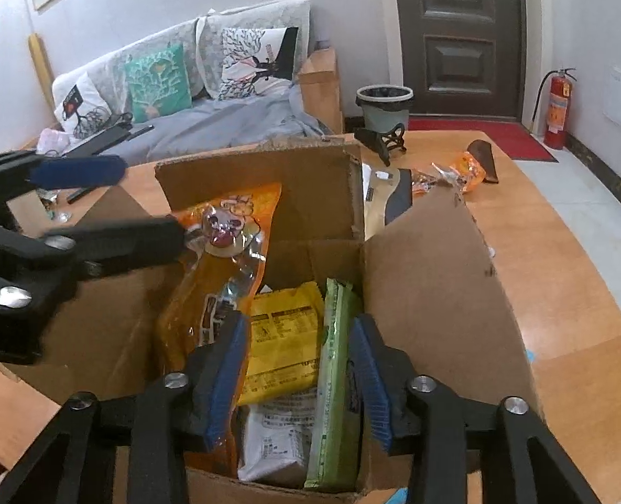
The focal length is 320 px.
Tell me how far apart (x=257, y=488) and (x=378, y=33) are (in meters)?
1.88

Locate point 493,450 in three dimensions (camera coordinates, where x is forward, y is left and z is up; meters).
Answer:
(0.060, -0.047, -0.050)

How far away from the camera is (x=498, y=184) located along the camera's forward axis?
18.04 inches

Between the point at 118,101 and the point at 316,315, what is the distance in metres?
2.01

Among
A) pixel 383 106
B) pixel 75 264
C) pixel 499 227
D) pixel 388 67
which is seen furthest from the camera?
pixel 388 67

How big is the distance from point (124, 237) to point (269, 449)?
13.7cm

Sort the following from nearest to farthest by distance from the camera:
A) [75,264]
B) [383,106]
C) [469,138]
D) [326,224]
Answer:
[75,264] → [326,224] → [469,138] → [383,106]

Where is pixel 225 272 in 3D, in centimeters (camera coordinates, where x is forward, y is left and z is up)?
(17.0, 4.6, -1.1)

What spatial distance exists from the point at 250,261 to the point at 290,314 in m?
0.06

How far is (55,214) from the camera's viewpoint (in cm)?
55.5

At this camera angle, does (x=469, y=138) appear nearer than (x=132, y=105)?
Yes

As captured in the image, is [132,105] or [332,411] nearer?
[332,411]

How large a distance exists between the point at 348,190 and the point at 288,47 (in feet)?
4.92

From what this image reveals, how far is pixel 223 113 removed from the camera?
1249 millimetres

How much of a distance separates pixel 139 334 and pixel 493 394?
0.654 ft

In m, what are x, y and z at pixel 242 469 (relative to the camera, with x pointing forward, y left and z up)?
(0.146, 0.035, -0.121)

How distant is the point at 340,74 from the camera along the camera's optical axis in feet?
5.27

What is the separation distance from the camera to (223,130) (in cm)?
114.4

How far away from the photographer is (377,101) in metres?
1.35

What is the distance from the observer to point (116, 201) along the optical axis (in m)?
0.20

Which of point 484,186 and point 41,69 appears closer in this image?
point 484,186

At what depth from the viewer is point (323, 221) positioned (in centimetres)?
20.7

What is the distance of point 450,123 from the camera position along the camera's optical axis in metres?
1.84
